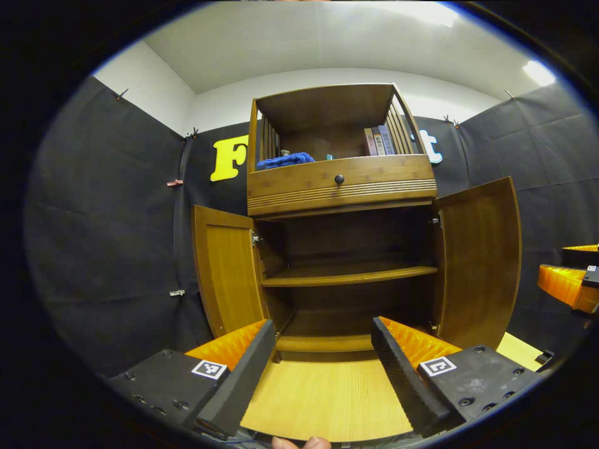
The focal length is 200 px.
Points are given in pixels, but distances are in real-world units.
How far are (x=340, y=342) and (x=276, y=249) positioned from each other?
18.32 inches

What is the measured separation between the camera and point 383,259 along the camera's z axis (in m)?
0.772

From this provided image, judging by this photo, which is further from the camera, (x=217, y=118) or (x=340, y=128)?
(x=217, y=118)

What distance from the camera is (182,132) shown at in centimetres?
123.0

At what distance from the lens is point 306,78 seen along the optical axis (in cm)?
115.0

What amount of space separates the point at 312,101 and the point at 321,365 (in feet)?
3.859

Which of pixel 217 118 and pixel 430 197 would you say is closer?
pixel 430 197

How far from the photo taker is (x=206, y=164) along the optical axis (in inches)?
43.71

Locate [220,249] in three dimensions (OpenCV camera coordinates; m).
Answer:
(-0.168, 0.059, 0.398)

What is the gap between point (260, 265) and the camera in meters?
0.600

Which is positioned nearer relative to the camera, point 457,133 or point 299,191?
point 299,191

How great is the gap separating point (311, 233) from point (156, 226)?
0.842 m

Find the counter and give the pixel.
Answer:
(327, 399)

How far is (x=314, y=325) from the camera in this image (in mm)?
733

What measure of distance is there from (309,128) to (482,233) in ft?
3.133

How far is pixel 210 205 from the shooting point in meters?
1.072

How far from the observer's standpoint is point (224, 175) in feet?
3.562

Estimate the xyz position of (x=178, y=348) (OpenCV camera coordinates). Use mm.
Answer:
(-733, 800, 774)
